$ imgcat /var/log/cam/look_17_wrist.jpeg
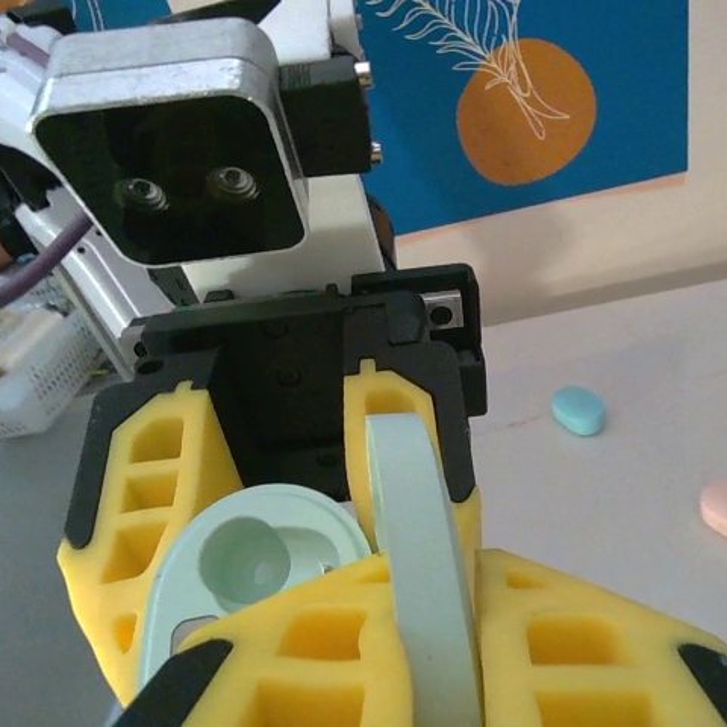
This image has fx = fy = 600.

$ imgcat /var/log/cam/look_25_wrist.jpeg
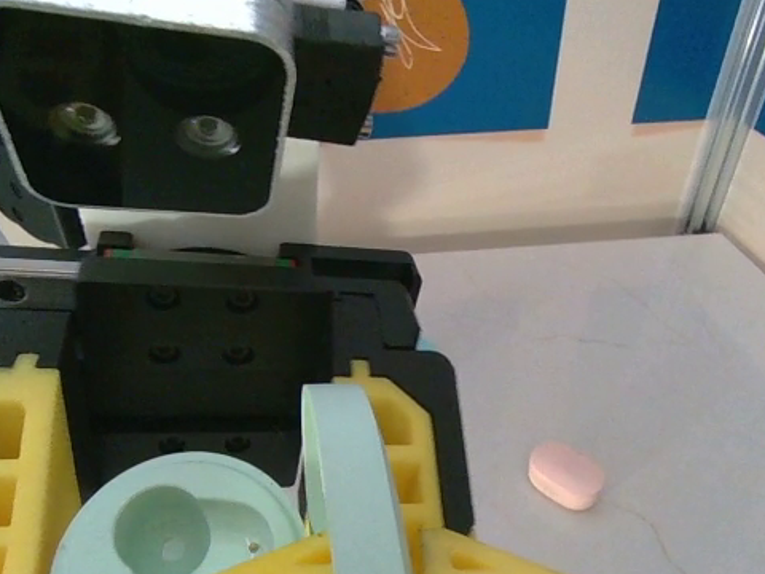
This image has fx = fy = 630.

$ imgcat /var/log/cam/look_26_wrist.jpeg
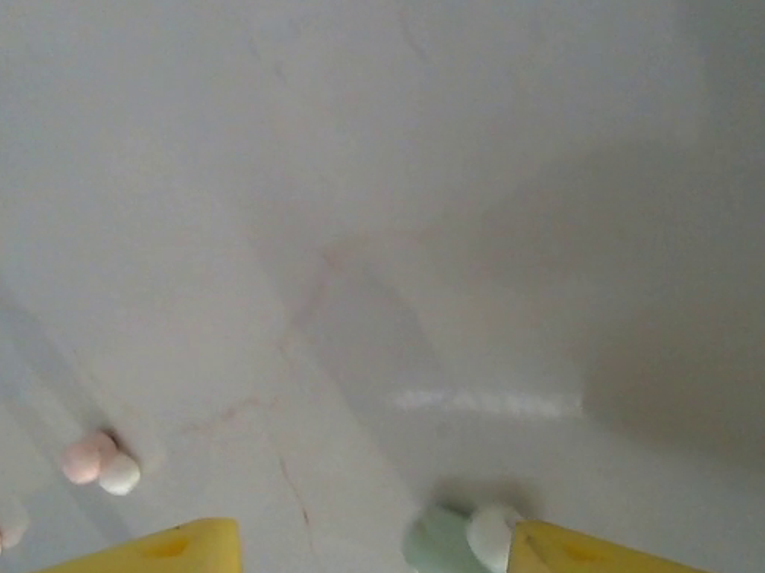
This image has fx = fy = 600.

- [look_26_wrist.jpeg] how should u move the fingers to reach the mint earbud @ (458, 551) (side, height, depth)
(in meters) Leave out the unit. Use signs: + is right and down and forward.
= 0.018, 0.025, 0.023
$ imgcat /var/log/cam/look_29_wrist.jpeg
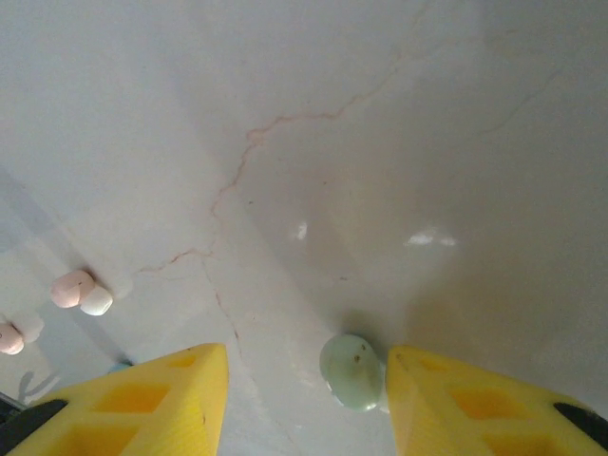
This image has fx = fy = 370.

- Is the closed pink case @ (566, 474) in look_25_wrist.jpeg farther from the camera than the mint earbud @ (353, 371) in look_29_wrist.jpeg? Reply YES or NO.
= YES.
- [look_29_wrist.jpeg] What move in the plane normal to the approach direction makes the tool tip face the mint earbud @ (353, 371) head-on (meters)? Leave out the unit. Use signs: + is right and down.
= 0.012, 0.004
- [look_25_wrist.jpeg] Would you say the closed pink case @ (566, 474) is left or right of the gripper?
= right
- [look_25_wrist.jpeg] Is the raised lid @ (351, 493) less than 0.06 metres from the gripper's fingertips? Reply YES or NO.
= YES.
